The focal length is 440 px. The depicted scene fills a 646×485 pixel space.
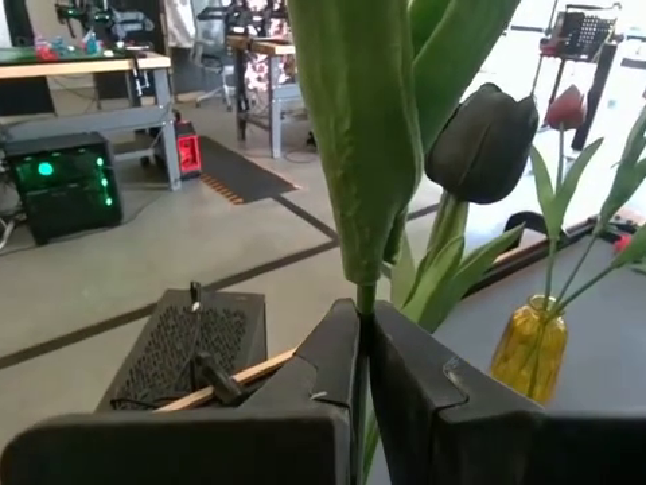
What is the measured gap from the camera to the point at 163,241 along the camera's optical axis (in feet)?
7.881

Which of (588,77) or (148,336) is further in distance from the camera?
(588,77)

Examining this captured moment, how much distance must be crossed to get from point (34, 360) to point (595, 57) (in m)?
4.252

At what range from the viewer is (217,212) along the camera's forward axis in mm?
2658

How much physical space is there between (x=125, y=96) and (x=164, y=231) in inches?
42.40

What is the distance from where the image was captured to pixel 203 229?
2.484 m

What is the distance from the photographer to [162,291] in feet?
6.632

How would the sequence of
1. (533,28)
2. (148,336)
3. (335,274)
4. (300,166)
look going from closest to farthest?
(148,336) < (335,274) < (300,166) < (533,28)

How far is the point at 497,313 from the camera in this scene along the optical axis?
58.0cm

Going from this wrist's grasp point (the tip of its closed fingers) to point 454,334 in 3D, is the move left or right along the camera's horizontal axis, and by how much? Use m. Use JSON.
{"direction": "right", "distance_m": 0.153}

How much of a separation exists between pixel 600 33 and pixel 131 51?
350.5 cm

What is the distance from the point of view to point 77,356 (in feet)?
5.491

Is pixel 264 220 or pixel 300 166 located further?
pixel 300 166

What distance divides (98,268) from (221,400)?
2044 millimetres

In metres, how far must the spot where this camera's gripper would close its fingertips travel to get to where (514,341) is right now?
0.381

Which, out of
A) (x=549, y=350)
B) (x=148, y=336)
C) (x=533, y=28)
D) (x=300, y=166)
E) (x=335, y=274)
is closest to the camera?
(x=549, y=350)

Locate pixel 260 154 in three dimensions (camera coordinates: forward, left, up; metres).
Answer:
(3.482, 0.499, 0.701)

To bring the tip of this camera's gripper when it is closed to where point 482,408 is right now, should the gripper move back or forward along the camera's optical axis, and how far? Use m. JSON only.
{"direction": "back", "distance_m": 0.052}

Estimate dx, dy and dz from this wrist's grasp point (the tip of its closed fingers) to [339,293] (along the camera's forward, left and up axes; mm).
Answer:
(1851, -65, -207)

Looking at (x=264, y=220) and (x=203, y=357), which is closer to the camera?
(x=203, y=357)

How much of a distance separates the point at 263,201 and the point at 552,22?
9.911 ft

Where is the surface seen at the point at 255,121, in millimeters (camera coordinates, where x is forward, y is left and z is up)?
(3554, 554, 979)

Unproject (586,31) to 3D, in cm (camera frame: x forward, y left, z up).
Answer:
(352.7, -214.0, 171.4)

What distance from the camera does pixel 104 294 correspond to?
2.011 m

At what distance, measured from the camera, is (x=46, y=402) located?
1482 mm

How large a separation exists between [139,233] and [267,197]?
2.639 feet

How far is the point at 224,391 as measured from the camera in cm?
42.7
